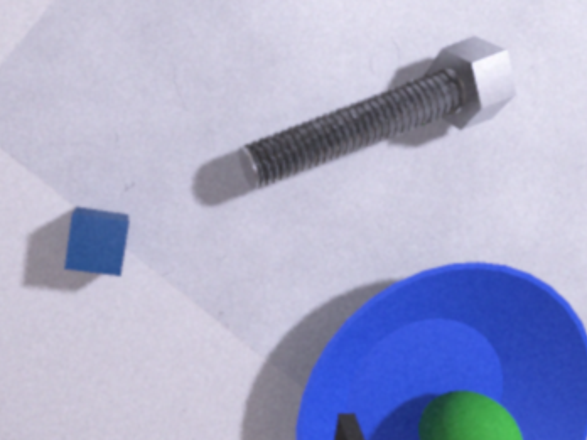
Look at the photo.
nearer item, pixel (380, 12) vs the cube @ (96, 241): the cube @ (96, 241)
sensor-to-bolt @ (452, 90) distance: 22.4 cm
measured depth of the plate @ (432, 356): 26.6 cm
